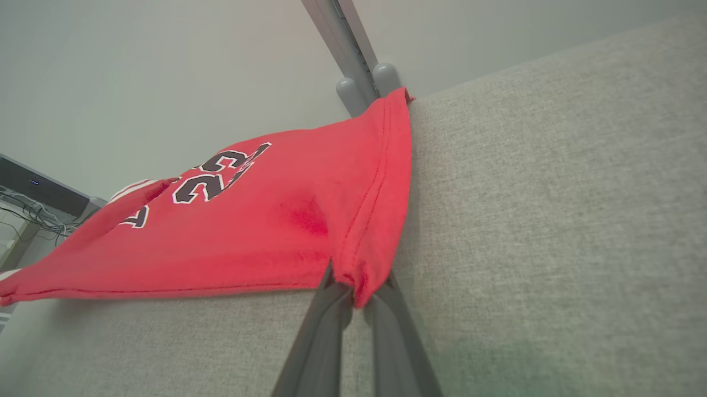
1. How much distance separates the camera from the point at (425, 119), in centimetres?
Roughly 17 centimetres from the viewpoint.
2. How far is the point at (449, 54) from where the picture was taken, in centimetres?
Close to 40 centimetres.
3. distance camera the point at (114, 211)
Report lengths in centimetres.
The point at (114, 211) sits about 25 centimetres away.
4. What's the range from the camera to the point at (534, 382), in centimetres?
Around 8 centimetres.
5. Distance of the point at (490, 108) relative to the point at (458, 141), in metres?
Just about 0.03 metres.
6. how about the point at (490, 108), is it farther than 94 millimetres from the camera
Yes.
